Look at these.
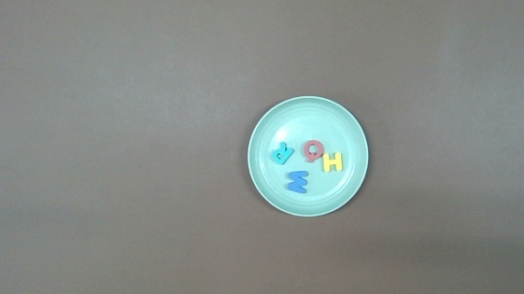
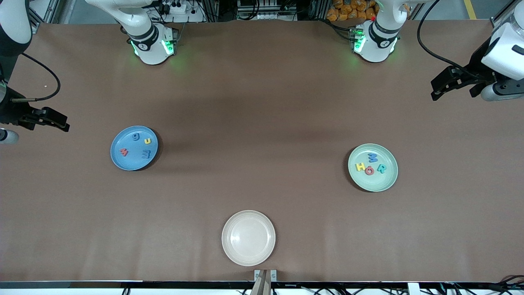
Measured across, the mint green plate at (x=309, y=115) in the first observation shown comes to 0.202m.
